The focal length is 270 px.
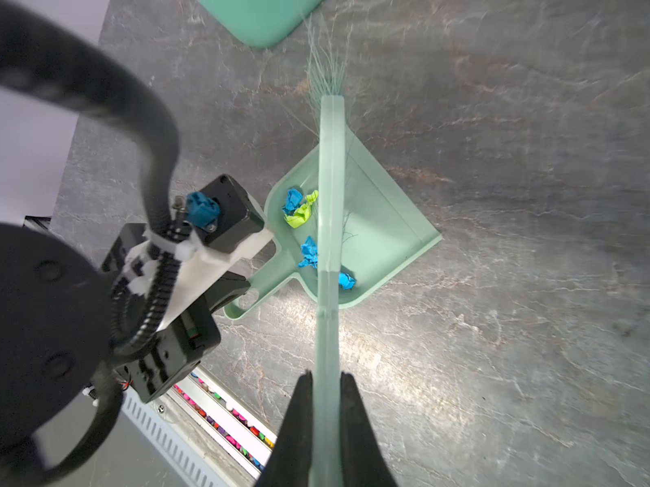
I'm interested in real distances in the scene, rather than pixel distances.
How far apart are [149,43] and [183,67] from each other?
0.089 metres

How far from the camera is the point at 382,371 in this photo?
26.7cm

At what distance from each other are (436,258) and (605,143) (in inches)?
5.76

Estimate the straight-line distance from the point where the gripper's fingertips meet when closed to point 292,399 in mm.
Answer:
18

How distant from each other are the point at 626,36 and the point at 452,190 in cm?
15.8

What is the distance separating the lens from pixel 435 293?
249 millimetres

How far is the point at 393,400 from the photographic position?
0.263 metres

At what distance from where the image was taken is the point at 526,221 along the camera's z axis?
0.736 ft

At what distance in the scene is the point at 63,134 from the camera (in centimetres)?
49.4

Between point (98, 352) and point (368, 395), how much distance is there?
0.774 ft

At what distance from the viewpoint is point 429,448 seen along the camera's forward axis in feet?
0.824

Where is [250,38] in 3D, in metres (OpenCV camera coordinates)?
(-0.083, -0.214, 0.297)

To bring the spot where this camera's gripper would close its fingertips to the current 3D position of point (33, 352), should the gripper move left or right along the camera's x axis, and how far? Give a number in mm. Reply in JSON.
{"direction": "left", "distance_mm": 90}

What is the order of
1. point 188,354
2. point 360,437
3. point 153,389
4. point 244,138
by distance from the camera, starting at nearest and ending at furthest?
point 360,437
point 188,354
point 153,389
point 244,138

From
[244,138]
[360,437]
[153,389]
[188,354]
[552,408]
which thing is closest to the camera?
[360,437]

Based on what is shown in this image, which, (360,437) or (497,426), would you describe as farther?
(497,426)

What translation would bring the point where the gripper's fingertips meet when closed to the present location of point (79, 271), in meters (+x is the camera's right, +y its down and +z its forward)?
(-0.087, -0.038, 0.003)

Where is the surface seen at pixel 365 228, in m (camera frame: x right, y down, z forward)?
(0.040, -0.015, 0.272)

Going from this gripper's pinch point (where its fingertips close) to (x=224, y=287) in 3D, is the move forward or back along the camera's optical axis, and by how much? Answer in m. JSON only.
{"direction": "forward", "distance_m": 0.136}

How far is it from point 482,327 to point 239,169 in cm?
30.1

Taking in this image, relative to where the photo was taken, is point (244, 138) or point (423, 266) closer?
point (423, 266)

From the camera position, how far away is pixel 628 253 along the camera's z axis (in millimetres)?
201

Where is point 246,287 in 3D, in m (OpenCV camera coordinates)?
(-0.075, 0.039, 0.261)

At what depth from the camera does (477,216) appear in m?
0.237

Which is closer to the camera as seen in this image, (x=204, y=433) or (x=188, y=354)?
(x=188, y=354)

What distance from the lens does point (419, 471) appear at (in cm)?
25.4

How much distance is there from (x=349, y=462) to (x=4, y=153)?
0.709m
